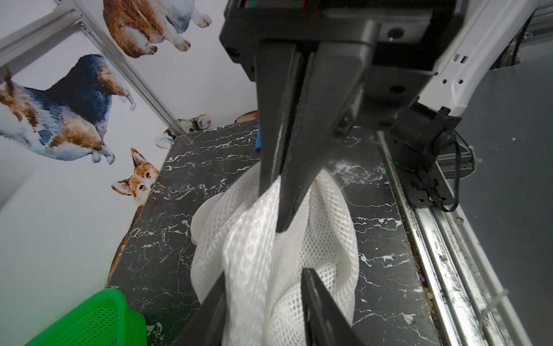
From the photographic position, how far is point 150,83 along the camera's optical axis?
0.691 metres

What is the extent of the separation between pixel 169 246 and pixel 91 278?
20.8 centimetres

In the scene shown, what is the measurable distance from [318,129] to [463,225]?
0.431m

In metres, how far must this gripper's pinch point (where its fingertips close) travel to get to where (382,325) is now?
0.326

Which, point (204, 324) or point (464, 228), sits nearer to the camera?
point (204, 324)

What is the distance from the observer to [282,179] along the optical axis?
0.090 m

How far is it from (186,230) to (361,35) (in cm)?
55.5

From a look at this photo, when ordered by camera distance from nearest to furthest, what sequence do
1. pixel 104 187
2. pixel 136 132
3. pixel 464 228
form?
pixel 464 228
pixel 104 187
pixel 136 132

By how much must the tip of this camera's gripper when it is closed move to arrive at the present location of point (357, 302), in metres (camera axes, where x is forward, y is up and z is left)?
(0.233, -0.162, -0.149)

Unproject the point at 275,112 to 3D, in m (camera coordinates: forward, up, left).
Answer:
(0.086, 0.023, -0.002)

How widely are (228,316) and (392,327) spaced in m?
0.356

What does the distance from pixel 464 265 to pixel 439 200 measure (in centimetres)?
10.3

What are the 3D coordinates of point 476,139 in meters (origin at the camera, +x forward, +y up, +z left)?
(0.423, 0.061, -0.452)

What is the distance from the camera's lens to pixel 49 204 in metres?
0.443

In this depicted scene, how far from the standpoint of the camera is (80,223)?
1.609 ft

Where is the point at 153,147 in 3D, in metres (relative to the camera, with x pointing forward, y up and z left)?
(0.727, 0.076, 0.437)

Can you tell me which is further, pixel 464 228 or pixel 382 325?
pixel 464 228

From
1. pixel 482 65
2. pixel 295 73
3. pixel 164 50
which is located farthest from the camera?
pixel 164 50

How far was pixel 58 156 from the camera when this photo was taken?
0.467 meters

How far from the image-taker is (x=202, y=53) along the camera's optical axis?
59.9 centimetres

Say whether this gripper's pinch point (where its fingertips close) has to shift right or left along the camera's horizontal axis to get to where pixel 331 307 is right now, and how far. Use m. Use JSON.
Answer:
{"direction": "right", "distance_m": 0.022}

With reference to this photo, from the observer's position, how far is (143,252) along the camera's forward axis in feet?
1.716

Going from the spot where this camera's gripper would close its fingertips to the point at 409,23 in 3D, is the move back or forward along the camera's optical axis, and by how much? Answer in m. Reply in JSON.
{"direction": "back", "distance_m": 0.026}

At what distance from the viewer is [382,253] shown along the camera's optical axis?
0.357 m

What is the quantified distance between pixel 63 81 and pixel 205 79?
36.0 centimetres

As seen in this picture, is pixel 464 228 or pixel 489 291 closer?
pixel 489 291

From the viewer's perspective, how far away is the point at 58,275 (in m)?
0.438
